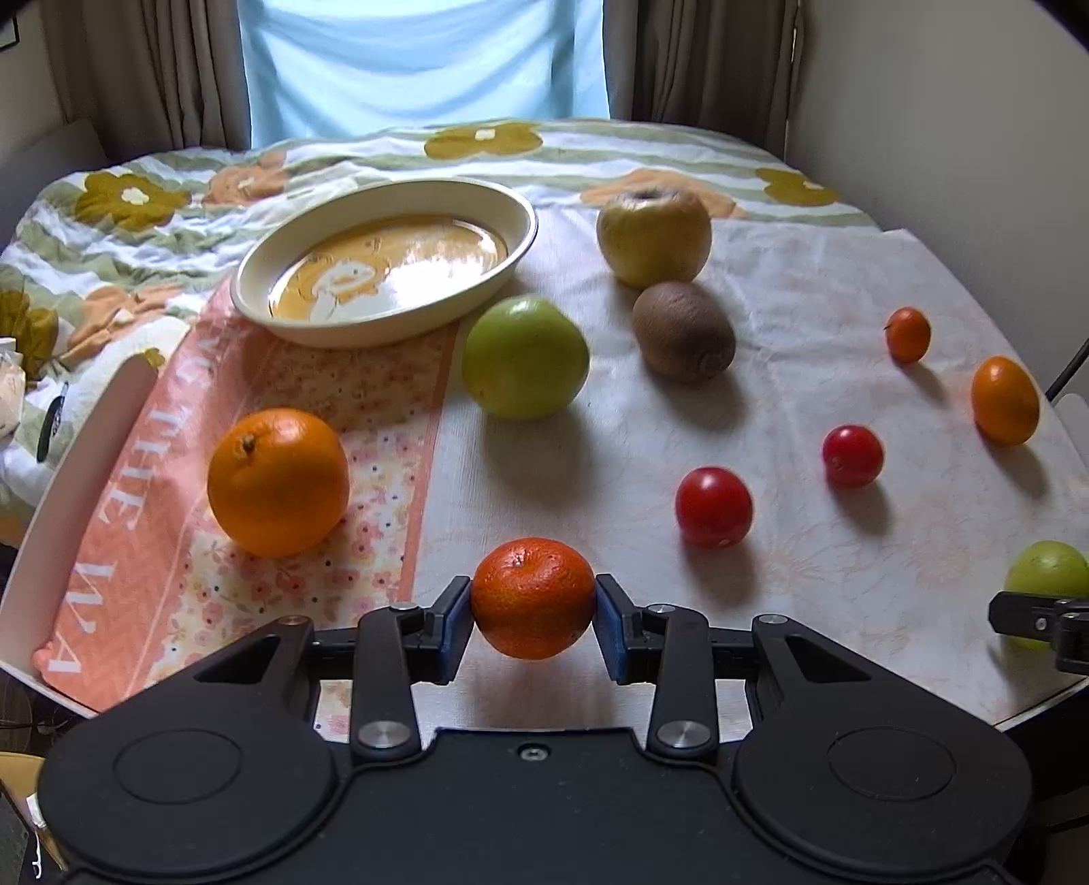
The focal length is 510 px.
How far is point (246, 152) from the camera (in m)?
1.083
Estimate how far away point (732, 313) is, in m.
0.292
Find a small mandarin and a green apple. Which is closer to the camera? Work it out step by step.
Small mandarin: pixel (534, 599), depth ≈ 13.0 cm
Green apple: pixel (525, 357), depth ≈ 20.8 cm
Compare the depths: 13.0 < 20.8
Closer to the camera: small mandarin
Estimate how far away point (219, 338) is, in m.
0.280
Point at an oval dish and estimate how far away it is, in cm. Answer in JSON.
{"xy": [495, 269], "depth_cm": 25.4}
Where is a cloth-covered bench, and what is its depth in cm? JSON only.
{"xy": [783, 286], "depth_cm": 31.6}
